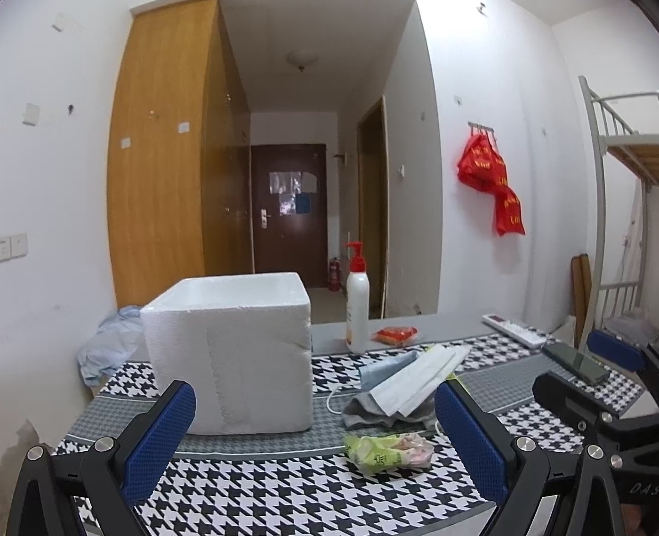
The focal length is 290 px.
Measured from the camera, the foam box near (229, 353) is 27 centimetres away.
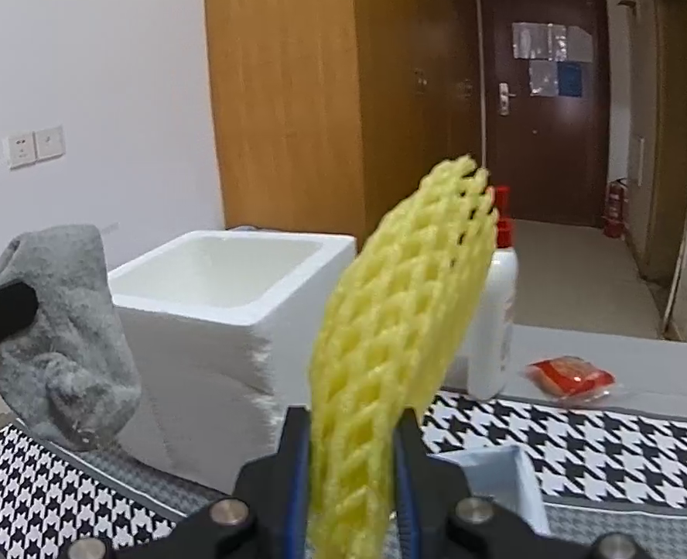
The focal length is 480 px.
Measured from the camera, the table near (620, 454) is 34 centimetres away.
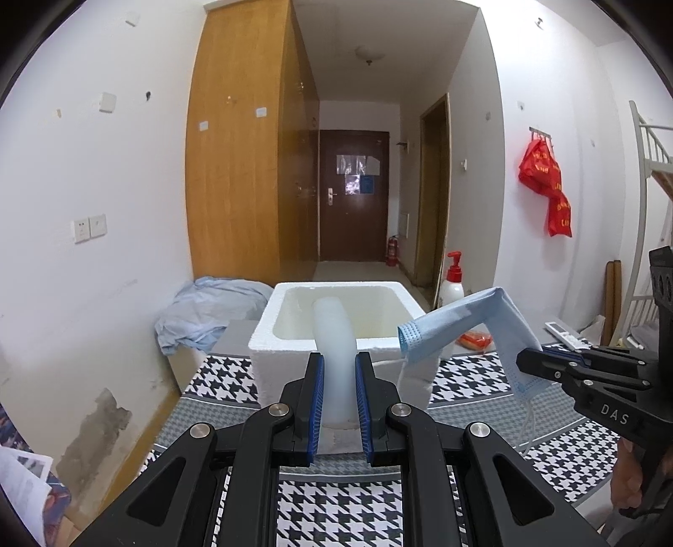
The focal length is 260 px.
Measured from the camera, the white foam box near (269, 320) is 26 centimetres away.
